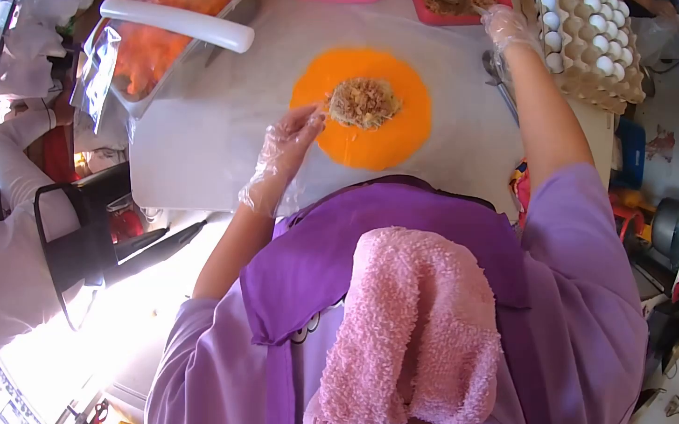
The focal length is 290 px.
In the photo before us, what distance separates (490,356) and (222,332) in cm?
18.5

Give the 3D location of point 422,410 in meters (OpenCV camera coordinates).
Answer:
(0.036, 0.091, 0.104)

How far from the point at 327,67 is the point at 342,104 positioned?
0.286 ft

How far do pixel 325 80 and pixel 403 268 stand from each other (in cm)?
45.8

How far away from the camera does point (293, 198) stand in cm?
43.3

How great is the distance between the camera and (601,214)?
0.624ft

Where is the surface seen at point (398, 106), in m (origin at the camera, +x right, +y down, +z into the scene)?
(0.104, -0.190, 0.485)

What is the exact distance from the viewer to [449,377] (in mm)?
106

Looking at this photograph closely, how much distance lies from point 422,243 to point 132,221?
5.165 ft

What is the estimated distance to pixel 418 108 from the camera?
49.5 cm

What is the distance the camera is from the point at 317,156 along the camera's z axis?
517 mm

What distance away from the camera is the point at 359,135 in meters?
0.509

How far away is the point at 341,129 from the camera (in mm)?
505

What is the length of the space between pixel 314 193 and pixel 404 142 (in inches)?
7.60

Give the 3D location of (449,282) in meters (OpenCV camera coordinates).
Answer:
(0.047, 0.030, 0.113)

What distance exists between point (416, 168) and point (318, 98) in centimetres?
22.5

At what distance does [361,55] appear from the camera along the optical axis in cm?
47.3

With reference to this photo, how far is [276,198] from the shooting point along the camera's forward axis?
375 mm
